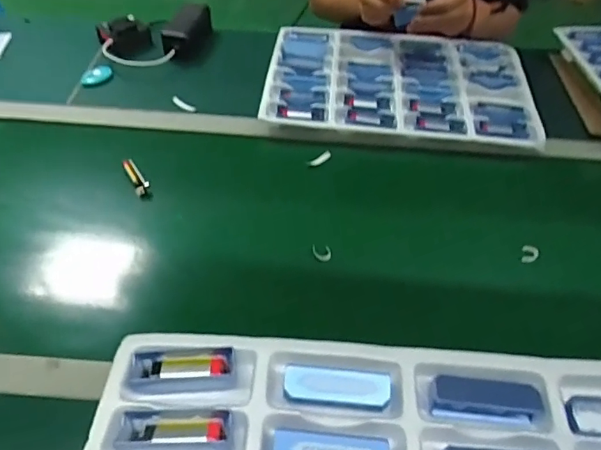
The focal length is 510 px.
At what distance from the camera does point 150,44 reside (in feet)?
3.20

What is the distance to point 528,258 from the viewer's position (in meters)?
0.67

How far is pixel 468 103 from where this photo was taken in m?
0.88

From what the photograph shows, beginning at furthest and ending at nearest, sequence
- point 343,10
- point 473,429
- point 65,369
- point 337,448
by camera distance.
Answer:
1. point 343,10
2. point 65,369
3. point 473,429
4. point 337,448

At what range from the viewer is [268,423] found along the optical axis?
0.37 m

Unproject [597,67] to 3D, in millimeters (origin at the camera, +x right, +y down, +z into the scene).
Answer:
(521, -277, 896)

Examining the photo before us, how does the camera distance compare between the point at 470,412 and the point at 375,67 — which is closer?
the point at 470,412

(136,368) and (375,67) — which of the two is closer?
(136,368)

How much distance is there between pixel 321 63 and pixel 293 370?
2.309ft

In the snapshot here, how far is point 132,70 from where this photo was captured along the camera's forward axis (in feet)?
3.04

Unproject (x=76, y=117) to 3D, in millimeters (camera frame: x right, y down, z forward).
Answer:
(-374, -180, 852)

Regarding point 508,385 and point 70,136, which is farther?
point 70,136

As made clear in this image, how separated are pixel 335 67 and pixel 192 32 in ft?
0.94

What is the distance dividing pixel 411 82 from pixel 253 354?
2.204 ft

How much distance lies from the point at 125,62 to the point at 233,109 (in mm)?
255

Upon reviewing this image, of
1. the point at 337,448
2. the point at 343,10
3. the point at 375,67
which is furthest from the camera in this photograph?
the point at 343,10

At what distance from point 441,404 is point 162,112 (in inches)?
26.28

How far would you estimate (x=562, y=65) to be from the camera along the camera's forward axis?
1.00 metres

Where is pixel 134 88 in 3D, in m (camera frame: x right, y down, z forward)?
(-0.290, -0.238, 0.891)

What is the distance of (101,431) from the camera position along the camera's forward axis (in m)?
0.36

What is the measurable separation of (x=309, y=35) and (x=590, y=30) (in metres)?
0.58

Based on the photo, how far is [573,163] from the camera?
877 millimetres

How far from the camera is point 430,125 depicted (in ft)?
2.72
